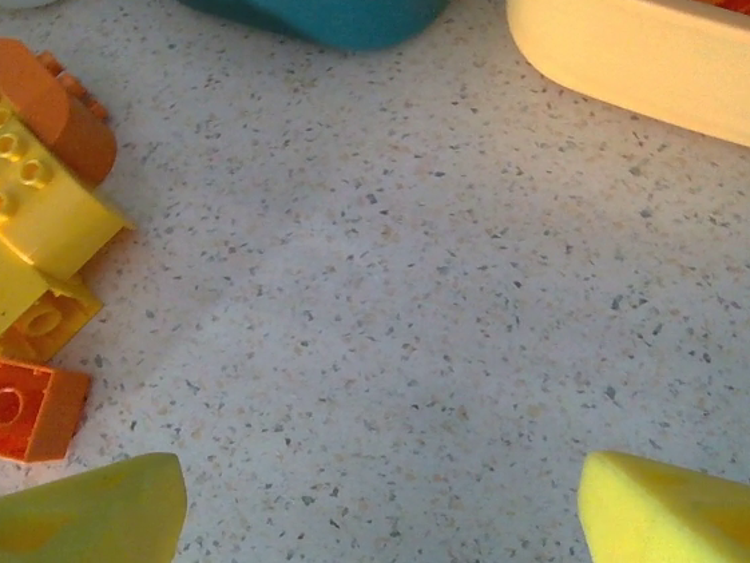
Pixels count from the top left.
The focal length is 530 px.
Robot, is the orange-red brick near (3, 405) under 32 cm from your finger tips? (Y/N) Y
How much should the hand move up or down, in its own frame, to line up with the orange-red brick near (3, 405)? 4.5 cm down
